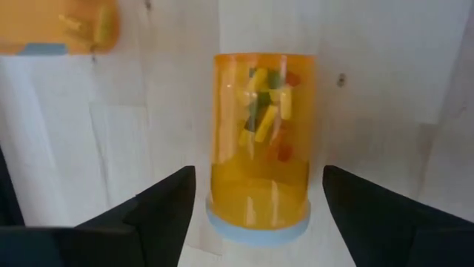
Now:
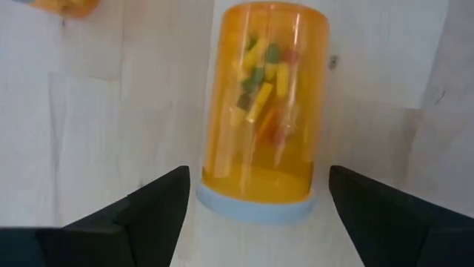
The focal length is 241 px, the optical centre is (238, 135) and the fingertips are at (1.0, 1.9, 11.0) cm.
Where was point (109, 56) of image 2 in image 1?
[134, 85]
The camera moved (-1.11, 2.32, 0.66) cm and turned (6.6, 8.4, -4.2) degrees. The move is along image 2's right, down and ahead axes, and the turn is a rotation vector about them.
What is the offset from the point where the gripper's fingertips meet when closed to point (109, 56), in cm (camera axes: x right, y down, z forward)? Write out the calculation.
Same point in image 1: (134, 85)
Lens distortion: small
With the camera's turn undone = (134, 85) rotated by (-6.6, -8.4, 4.2) degrees = (95, 102)
Shift in y = 102 - 56 = 46 px
Pixels from centre = 102 - 135 = -33 px
Depth = (focal length * move down - pixels from centre * move ahead) / shift = (241 * 2.32 - (-33) * 0.66) / 46 = (559.12 - (-21.78)) / 46 = 580.9 / 46 = 12.6 cm
Right of the camera ~ -6.9 cm
Down from the camera ~ -4.2 cm
From the fingertips = (right, down, depth) - fingertips = (-6.9, -4.2, 12.6) - (1.0, 1.9, 11.0) = (-7.9, -6.1, 1.6) cm
Would closing now pinch that exact spot? no
